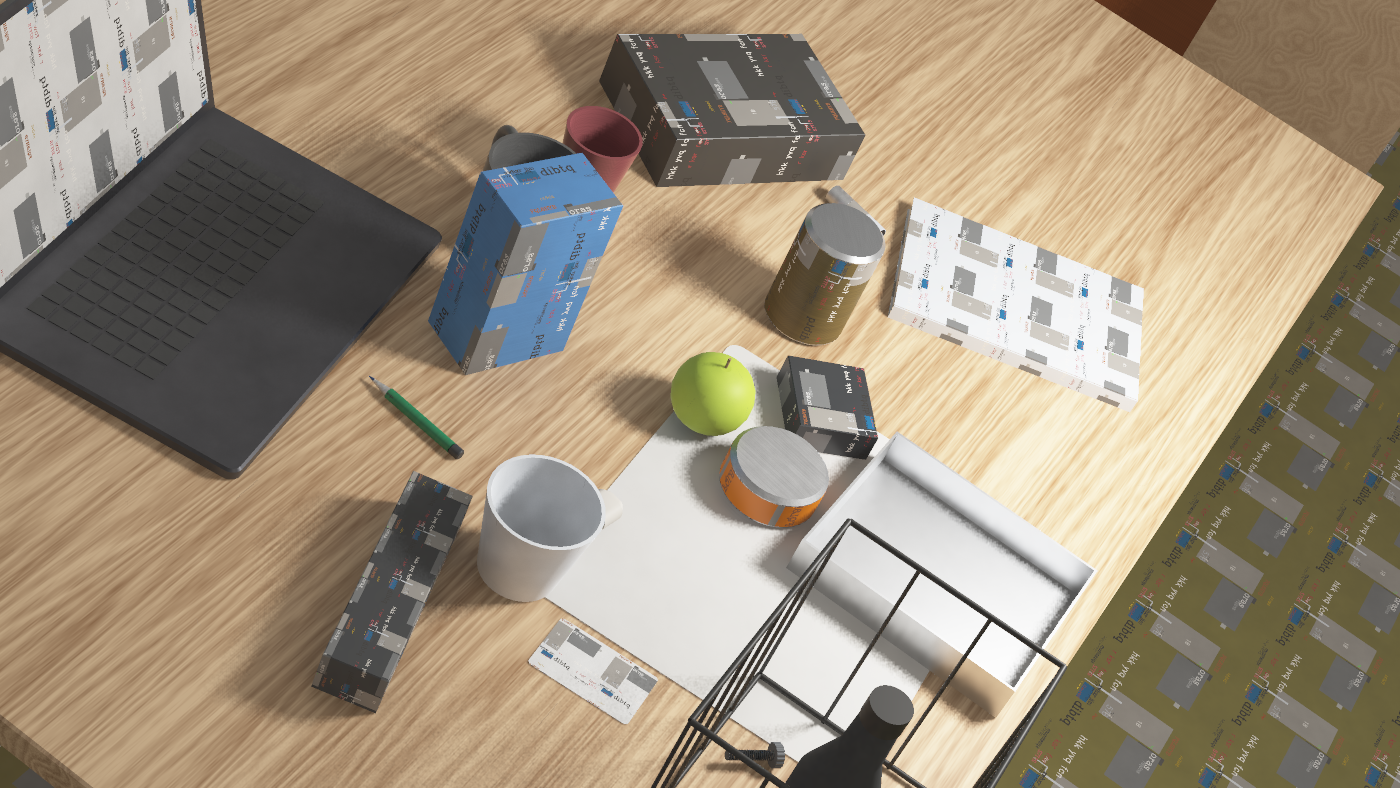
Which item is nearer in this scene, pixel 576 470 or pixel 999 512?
pixel 576 470

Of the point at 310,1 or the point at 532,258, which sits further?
the point at 310,1

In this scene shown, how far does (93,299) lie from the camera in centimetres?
170.9

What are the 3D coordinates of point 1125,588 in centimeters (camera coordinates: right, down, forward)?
(58.2, 26.6, 305.7)

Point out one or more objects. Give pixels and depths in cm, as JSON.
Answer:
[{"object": "laptop", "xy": [174, 234], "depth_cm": 178.5}, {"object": "bolt", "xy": [768, 755], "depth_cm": 162.4}]

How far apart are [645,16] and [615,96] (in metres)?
0.16

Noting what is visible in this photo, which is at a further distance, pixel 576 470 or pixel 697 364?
pixel 697 364

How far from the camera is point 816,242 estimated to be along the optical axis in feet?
6.22

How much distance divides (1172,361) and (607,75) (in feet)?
1.97

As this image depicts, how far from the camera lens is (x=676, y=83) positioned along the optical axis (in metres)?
2.07

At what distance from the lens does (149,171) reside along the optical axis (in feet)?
5.99

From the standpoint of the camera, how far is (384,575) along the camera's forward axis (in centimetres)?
158.7

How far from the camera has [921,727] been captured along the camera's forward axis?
1.71 metres

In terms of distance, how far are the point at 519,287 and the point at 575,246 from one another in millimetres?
54

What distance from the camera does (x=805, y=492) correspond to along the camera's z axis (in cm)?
178.9

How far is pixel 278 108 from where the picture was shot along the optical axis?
1950 millimetres

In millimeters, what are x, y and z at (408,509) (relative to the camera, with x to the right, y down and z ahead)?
(-213, 85, 1636)

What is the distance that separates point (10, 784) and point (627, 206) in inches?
35.66
